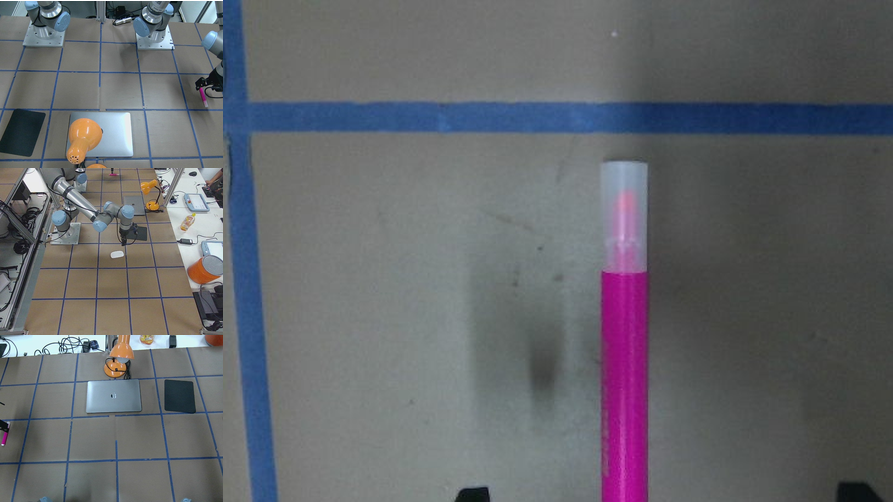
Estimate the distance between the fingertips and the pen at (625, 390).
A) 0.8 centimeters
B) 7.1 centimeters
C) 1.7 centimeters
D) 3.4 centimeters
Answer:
D) 3.4 centimeters
